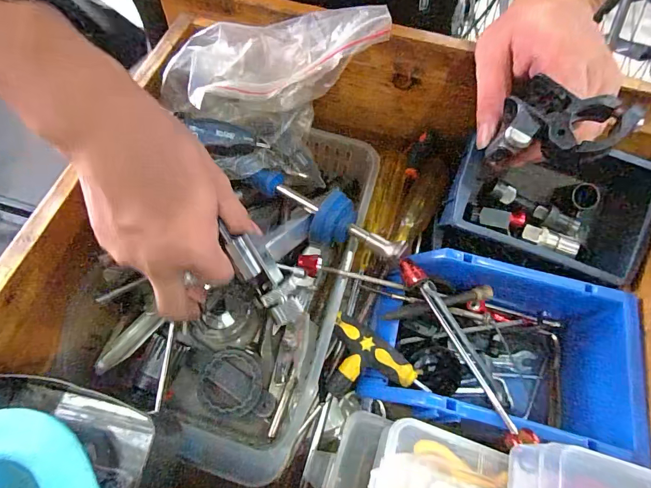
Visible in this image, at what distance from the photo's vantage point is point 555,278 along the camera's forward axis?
0.979 ft

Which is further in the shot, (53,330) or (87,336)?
(87,336)

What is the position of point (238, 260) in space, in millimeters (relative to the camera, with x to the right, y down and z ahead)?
(-61, 11, 259)

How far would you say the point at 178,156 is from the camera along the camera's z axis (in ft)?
0.675

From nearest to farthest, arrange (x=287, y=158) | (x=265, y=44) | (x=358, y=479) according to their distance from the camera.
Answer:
(x=358, y=479), (x=265, y=44), (x=287, y=158)

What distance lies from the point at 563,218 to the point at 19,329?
419 millimetres

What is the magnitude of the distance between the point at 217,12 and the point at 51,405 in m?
0.337

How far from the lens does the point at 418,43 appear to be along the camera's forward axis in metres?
0.319

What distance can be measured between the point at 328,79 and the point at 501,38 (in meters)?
0.131

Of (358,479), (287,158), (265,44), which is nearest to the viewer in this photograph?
(358,479)

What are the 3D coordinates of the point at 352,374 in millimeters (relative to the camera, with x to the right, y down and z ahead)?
(19, 98, 280)

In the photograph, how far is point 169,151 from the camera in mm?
203

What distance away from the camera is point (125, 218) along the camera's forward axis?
0.664 feet

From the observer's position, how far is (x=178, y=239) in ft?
0.688

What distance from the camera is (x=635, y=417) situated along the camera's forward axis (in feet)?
0.843

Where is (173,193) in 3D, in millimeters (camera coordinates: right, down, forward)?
(-83, -27, 203)

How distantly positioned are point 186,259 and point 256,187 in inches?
4.99

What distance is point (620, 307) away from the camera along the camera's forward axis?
0.291 meters

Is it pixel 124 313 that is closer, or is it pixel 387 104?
pixel 124 313

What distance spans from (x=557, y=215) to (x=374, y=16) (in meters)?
0.216

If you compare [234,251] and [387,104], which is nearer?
[234,251]

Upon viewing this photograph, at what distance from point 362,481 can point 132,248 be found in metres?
0.211

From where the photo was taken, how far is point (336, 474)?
0.829 feet
